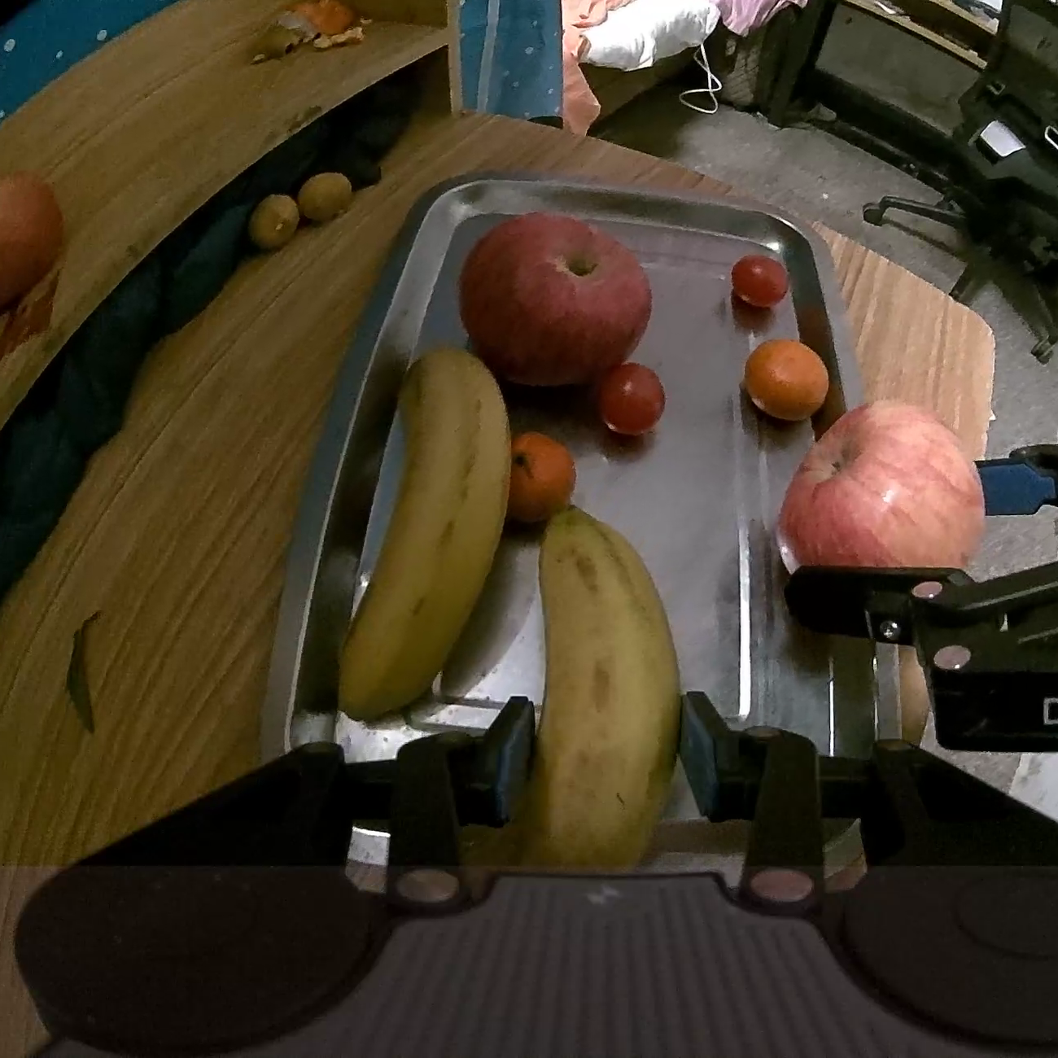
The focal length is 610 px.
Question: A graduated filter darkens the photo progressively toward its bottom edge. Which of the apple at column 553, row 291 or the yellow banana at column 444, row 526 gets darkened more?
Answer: the yellow banana

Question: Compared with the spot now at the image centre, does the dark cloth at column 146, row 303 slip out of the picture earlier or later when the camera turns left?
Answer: later

